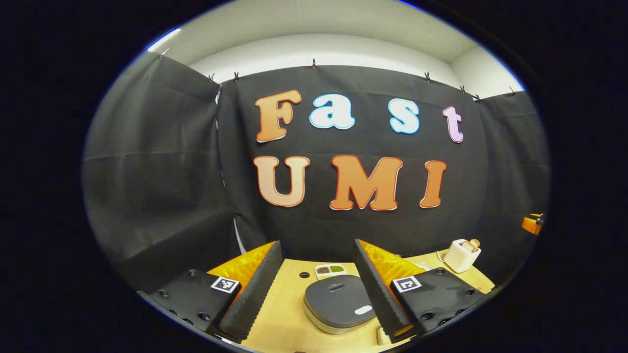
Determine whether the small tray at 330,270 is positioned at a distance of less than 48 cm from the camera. No.
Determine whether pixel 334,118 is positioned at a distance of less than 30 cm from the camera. No.
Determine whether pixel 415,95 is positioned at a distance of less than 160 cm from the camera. Yes.
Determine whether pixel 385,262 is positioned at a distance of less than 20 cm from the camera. Yes.
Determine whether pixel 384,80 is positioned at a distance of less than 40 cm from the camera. No.
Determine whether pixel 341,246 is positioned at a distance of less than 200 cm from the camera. Yes.
